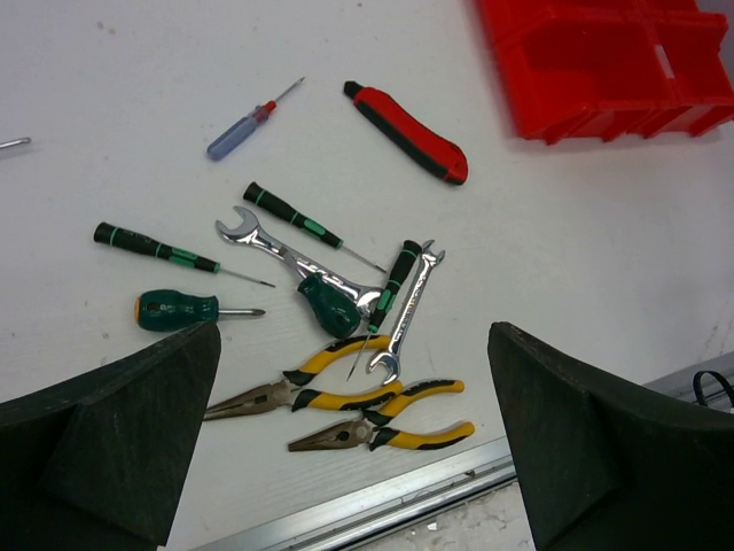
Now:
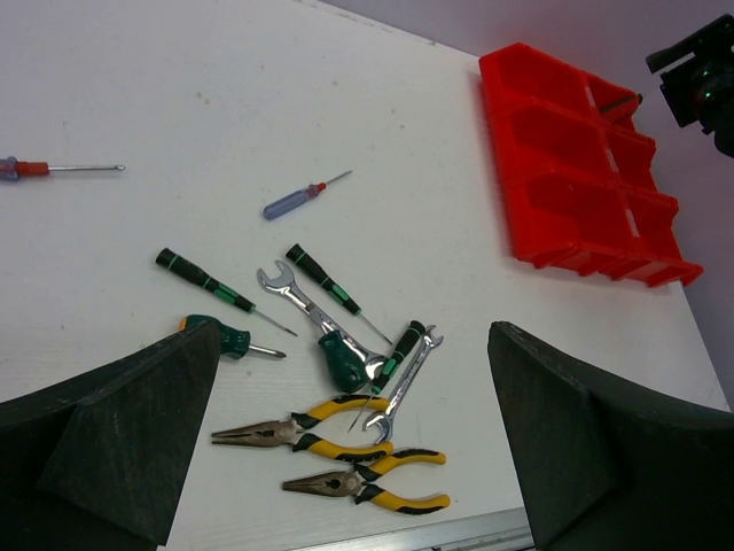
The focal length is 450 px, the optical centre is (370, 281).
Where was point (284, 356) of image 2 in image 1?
[264, 312]
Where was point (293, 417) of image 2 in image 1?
[285, 376]
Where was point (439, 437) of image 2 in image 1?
[455, 362]
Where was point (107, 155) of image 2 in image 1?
[9, 128]
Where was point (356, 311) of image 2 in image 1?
[337, 244]
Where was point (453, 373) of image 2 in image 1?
[462, 289]
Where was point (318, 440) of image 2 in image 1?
[317, 394]
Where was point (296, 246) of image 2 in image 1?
[253, 184]
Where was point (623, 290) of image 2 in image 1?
[660, 148]
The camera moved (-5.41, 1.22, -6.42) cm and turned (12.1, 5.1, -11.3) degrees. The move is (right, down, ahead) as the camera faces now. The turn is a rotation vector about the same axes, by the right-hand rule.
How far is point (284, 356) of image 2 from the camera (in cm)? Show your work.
Same point in image 1: (264, 312)
Lens distortion: small
With the camera's turn undone = (264, 312) rotated by (-12.1, -5.1, 11.3) degrees = (202, 385)
Shift in x = 202 - 284 = -82 px
Pixels from centre = 202 - 370 = -168 px
Depth = (focal length · move right - pixels from centre · move ahead) / shift = (450 · (-5.41) - (-168) · (-6.42)) / (-82) = (-2434.5 - 1078.56) / (-82) = -3513.06 / (-82) = 42.8 cm
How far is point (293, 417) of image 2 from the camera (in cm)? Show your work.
Same point in image 1: (285, 376)
Lens distortion: small
With the camera's turn undone = (285, 376) rotated by (-12.1, -5.1, 11.3) degrees = (207, 460)
Shift in x = 207 - 293 = -86 px
Pixels from centre = 207 - 370 = -163 px
Depth = (focal length · move right - pixels from centre · move ahead) / shift = (450 · (-5.41) - (-163) · (-6.42)) / (-86) = (-2434.5 - 1046.46) / (-86) = -3480.96 / (-86) = 40.5 cm
